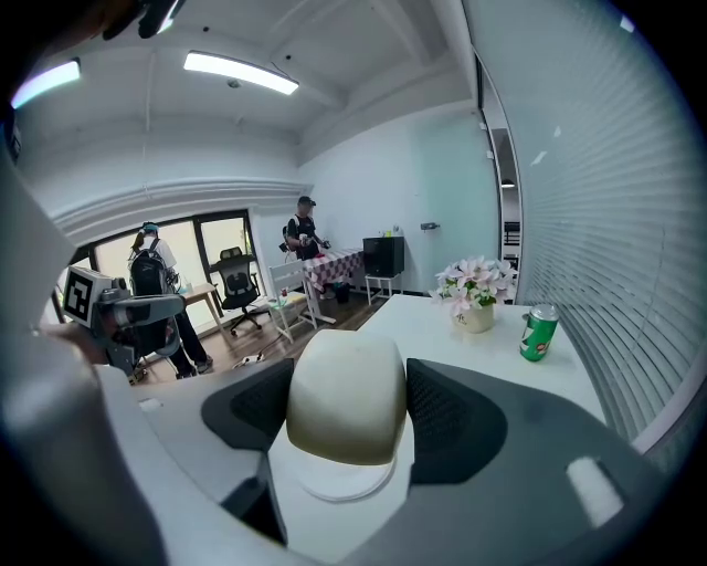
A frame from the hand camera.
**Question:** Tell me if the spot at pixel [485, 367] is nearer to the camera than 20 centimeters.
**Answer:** No

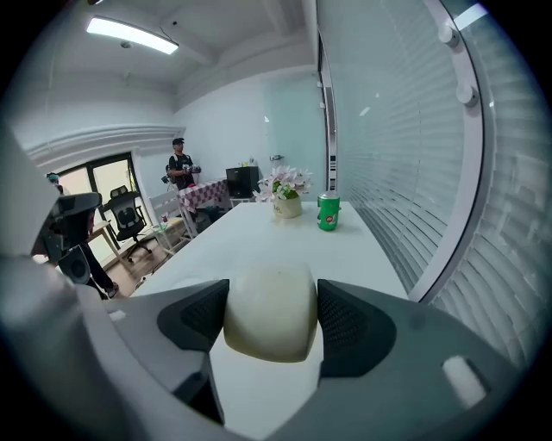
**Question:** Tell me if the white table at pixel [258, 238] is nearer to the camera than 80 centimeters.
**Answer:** Yes

